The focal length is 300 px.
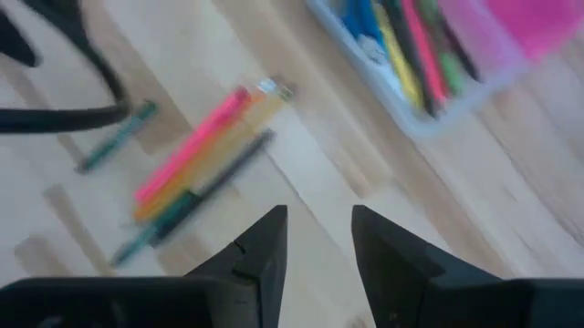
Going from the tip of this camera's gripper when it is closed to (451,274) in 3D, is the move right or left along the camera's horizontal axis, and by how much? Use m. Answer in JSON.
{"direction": "right", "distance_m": 0.021}

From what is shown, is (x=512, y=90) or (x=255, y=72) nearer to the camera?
(x=255, y=72)

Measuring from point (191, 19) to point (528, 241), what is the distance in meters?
0.40

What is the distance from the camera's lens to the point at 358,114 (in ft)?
0.96

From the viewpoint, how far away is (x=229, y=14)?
291mm

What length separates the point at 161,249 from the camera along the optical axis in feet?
0.84

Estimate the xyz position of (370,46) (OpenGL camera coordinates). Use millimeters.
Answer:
(76, 116, -283)

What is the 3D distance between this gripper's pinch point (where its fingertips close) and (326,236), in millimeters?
172

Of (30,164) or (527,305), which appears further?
(30,164)

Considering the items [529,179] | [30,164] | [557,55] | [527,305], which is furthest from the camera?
[557,55]

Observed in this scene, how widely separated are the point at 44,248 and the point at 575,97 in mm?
549

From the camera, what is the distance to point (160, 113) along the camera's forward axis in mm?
271

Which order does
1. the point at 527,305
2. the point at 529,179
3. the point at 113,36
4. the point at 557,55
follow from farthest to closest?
the point at 557,55 → the point at 529,179 → the point at 113,36 → the point at 527,305

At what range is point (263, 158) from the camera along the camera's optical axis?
0.28 meters

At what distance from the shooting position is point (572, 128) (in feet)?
1.05

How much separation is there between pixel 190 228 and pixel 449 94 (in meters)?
0.28

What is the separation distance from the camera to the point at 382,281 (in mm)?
79

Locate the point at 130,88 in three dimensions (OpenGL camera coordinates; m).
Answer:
(-0.150, 0.071, -0.271)

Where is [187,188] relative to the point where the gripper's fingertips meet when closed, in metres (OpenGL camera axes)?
(-0.104, -0.001, -0.154)

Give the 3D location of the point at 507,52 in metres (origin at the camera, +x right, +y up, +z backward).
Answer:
(0.210, 0.111, -0.284)

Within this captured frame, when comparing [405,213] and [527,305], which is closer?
[527,305]

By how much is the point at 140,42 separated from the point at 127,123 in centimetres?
8.0

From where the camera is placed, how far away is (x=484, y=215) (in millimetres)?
295

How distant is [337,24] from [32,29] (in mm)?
279

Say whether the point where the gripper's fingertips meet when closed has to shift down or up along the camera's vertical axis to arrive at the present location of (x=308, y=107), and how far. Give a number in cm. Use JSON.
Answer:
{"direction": "up", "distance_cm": 7.6}

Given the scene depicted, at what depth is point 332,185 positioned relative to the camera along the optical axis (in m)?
0.28

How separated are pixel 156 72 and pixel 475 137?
0.33 metres
